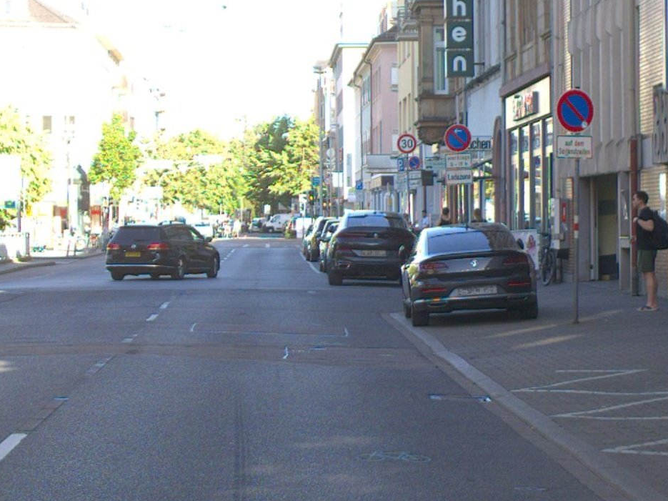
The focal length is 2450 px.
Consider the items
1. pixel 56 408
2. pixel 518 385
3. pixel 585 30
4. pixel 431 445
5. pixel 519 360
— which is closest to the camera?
pixel 431 445

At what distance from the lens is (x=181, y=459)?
15524 millimetres

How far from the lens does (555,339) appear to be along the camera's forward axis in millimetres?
30004

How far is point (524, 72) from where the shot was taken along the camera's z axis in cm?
6187

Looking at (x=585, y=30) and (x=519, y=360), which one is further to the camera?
(x=585, y=30)

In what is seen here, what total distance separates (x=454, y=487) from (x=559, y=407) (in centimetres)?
589

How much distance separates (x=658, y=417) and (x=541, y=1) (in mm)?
39937

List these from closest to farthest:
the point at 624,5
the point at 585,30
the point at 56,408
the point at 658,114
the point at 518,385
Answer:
the point at 56,408 → the point at 518,385 → the point at 658,114 → the point at 624,5 → the point at 585,30

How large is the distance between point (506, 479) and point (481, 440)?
2.57 meters

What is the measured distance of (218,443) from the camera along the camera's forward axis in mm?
16670

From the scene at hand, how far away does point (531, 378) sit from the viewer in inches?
944

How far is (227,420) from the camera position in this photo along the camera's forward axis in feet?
61.4

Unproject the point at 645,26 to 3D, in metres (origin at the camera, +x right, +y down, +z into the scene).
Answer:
(5.27, -3.75, 41.53)

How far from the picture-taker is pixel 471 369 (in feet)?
86.5

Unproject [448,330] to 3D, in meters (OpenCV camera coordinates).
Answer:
(1.56, 1.09, 33.63)

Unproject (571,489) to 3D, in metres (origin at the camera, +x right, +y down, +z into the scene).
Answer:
(1.40, 1.40, 14.48)

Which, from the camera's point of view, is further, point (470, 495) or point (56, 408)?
point (56, 408)

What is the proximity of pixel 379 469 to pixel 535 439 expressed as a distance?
112 inches

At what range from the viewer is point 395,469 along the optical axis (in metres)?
15.2

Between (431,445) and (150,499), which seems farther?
(431,445)

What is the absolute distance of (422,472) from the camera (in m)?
15.2

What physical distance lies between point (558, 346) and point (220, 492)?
15050 mm

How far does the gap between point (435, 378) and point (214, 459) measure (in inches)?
357
